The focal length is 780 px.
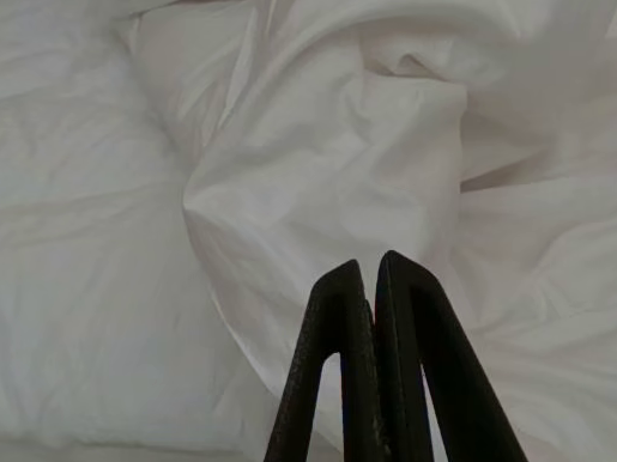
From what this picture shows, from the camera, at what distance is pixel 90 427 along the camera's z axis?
44.7 cm

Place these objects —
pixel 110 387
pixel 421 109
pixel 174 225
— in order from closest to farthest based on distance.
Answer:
pixel 421 109 → pixel 110 387 → pixel 174 225

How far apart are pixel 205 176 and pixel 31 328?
0.214m

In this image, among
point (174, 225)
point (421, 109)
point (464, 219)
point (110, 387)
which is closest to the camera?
point (421, 109)

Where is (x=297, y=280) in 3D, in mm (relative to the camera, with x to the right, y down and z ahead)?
(-4, 20, 301)

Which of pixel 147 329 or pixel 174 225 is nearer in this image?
pixel 147 329

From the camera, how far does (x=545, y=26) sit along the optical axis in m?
0.401

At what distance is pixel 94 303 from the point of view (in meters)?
0.485

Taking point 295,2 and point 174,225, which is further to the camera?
point 174,225

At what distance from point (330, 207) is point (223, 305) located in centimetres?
6.0

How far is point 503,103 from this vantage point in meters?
0.419

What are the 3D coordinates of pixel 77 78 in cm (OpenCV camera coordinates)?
(-21.0, -13.7, 72.8)

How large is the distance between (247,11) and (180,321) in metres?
0.270

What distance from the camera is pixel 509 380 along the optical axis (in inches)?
15.38

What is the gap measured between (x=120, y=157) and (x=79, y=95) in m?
0.122

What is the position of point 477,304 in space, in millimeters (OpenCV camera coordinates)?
(94, 42, 435)

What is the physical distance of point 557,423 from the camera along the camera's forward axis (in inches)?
14.52

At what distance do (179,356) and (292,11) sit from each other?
0.212 meters

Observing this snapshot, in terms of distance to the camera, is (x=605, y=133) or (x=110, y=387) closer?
(x=110, y=387)

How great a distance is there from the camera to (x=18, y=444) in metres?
0.454

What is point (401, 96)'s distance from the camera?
1.138ft

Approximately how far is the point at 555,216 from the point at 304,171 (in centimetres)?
21.5

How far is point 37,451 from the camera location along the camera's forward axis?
0.454m
